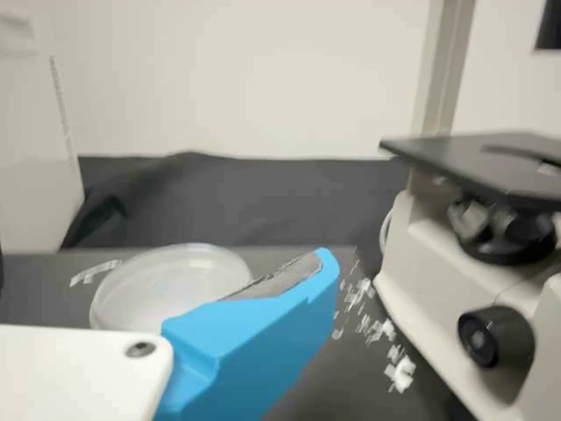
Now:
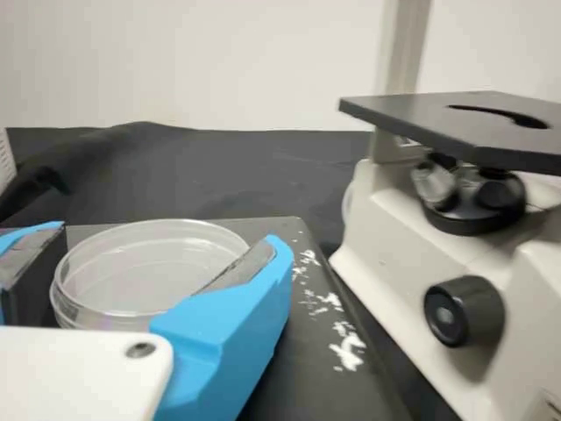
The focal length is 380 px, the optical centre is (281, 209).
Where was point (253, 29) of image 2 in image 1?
[294, 66]
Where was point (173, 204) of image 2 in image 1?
[222, 229]
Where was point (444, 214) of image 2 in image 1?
[477, 248]
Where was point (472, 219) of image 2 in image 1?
[503, 254]
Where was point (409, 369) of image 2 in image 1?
[446, 391]
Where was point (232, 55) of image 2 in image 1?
[274, 90]
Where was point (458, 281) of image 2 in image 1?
[490, 309]
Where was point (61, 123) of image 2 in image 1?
[119, 152]
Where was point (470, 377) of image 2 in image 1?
[503, 398]
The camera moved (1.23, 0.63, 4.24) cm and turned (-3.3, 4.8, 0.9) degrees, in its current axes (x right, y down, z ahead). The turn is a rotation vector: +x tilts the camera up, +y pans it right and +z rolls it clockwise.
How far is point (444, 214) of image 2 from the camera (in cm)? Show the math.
Match in image 1: (477, 248)
Lens distortion: small
Corrected for the turn = (477, 248) rotated by (3.3, -4.8, -0.9) degrees = (438, 222)
Parallax in y = 222 - 214 = 8 px, too small to triangulate
Estimated depth: about 29.9 cm
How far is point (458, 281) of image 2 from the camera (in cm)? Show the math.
Match in image 1: (490, 309)
Lens distortion: small
Corrected for the turn = (490, 309) rotated by (3.3, -4.8, -0.9) degrees = (449, 280)
Parallax in x = 449 - 458 = -9 px, too small to triangulate
Estimated depth: about 25.4 cm
